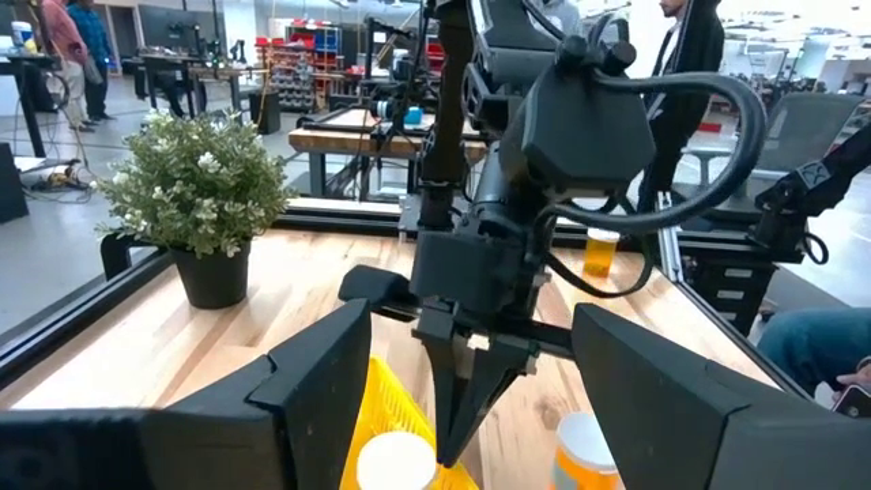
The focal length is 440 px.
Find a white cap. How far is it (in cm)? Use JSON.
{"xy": [398, 467], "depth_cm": 24.6}
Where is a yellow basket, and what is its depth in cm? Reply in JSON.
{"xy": [391, 413], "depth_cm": 32.7}
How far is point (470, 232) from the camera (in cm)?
25.7
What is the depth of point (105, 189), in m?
0.424
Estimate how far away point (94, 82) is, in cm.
360.0
